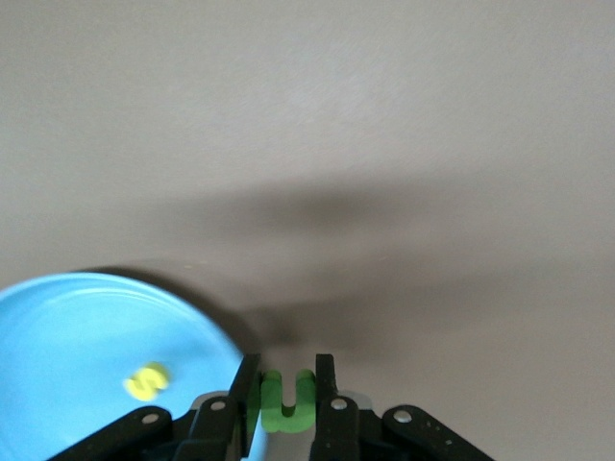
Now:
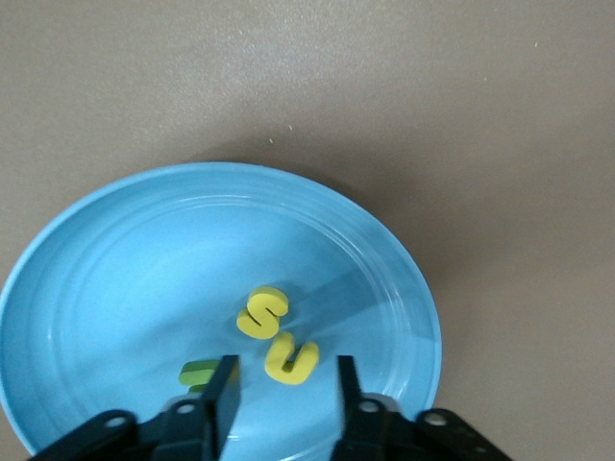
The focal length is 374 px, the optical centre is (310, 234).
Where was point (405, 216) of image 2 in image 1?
[269, 344]
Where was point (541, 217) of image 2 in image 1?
[369, 374]
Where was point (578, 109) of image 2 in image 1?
[406, 309]
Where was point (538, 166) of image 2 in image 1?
[372, 338]
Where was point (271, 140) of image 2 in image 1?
[187, 267]
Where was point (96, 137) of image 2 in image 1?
[71, 231]
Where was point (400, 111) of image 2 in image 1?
[280, 275]
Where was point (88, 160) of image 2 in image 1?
[61, 243]
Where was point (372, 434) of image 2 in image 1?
on the gripper
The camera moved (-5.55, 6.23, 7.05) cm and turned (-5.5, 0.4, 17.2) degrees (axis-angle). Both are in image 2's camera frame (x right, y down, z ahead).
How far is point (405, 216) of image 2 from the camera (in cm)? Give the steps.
Same point in image 1: (269, 344)
Lens distortion: small
With the camera's turn undone = (269, 344) rotated by (5.5, -0.4, -17.2) degrees = (296, 314)
Parallax in x = 296 - 405 = -109 px
Pixels from centre = 296 - 310 = -14 px
Depth = (focal length · move right - pixels from centre · move ahead) / parallax = (374 · (-5.55) - (-14) · 7.05) / (-109) = (-2075.7 - (-98.7)) / (-109) = -1977 / (-109) = 18.1 cm
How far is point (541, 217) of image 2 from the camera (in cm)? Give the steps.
Same point in image 1: (369, 374)
Lens distortion: small
With the camera's turn undone = (369, 374) rotated by (5.5, -0.4, -17.2) degrees = (397, 312)
Parallax in x = 397 - 541 = -144 px
Pixels from centre = 397 - 310 = 87 px
Depth = (focal length · move right - pixels from centre · move ahead) / parallax = (374 · (-5.55) - 87 · 7.05) / (-144) = (-2075.7 - 613.35) / (-144) = -2689.05 / (-144) = 18.7 cm
